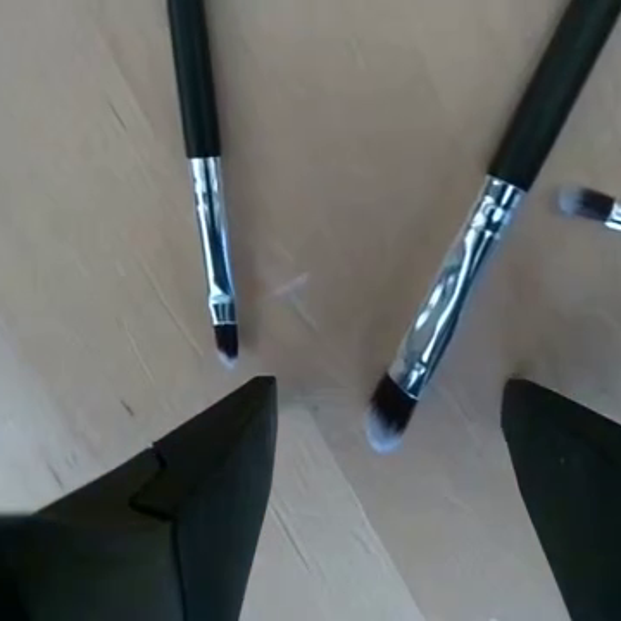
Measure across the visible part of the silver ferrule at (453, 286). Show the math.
True size ≈ 4.0 cm
Opposite edges: (402, 388), (506, 183)
Apparent size = √((506 - 402)² + (388 - 183)²) = 230 px
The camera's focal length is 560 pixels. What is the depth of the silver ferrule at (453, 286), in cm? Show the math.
Depth = focal length × true size / apparent size = 560 × 4.0 / 230 = 9.7 cm
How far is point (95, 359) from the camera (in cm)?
10.6
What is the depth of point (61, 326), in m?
0.104
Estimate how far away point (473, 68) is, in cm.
8.8
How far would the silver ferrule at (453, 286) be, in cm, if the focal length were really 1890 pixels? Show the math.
Depth = focal length × true size / apparent size = 1890 × 4.0 / 230 = 32.9 cm
